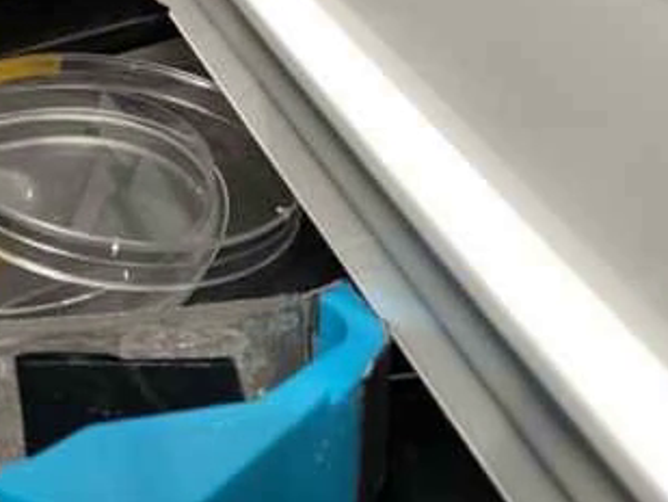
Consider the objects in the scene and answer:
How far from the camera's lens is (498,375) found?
13.7 cm

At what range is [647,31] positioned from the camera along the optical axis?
3.80 inches

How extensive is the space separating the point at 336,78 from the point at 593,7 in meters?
0.059

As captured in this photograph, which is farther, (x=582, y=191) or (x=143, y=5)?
(x=143, y=5)

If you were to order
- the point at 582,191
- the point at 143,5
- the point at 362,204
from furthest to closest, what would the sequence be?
the point at 143,5
the point at 362,204
the point at 582,191

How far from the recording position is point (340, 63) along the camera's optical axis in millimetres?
158

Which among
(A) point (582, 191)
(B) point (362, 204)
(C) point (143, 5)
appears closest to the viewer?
(A) point (582, 191)

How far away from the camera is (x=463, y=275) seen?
12.6cm

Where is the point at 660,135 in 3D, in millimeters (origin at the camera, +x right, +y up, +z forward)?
(32, 12, 99)

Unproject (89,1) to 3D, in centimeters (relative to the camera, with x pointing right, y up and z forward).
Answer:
(-7.6, 7.8, 29.4)

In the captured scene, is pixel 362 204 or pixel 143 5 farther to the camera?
pixel 143 5

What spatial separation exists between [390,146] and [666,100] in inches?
2.01

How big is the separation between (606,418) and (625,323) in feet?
0.038

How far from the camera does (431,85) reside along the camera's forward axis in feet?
0.461

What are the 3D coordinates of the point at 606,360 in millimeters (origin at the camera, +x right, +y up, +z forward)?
(30, -12, 109)

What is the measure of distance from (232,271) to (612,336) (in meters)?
0.137

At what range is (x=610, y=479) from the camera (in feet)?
0.379

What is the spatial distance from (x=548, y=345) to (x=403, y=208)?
0.109 feet

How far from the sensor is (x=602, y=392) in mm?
107

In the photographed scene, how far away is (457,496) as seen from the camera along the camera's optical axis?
0.199 metres

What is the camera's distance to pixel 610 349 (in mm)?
110

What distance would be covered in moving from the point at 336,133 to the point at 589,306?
6.8 centimetres
